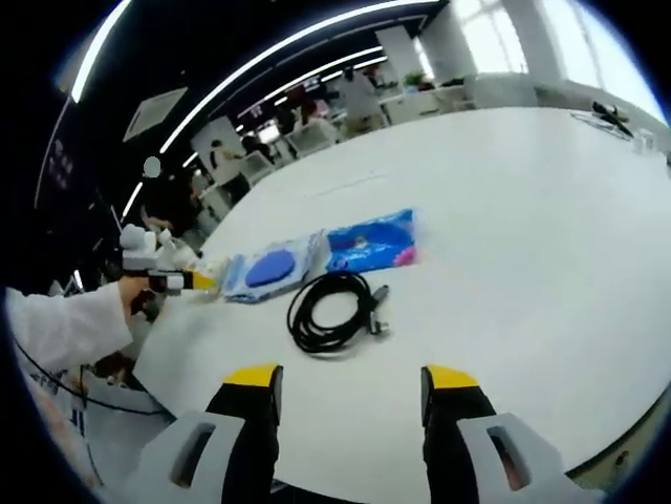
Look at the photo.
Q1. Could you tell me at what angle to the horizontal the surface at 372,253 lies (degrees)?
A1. 7°

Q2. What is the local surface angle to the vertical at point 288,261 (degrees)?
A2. 89°

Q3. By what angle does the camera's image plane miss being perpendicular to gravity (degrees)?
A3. 56°

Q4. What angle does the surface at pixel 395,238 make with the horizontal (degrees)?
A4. 40°

